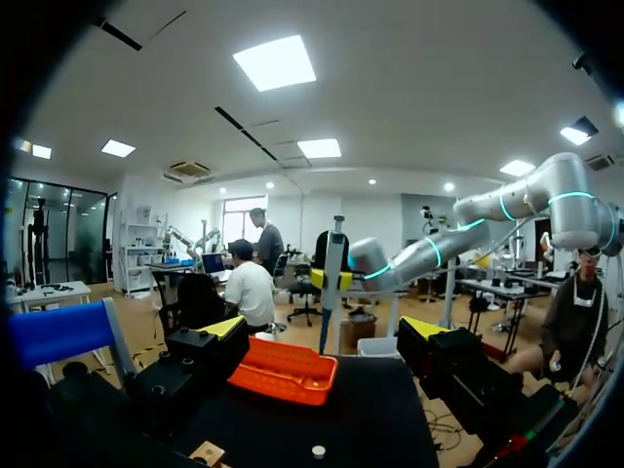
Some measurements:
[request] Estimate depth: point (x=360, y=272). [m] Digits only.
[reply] 0.567
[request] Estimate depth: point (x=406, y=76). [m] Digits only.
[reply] 1.302
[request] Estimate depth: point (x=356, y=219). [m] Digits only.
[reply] 5.230
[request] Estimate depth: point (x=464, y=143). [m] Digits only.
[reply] 2.248
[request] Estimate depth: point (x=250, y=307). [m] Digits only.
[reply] 1.594
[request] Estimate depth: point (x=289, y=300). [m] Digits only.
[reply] 3.844
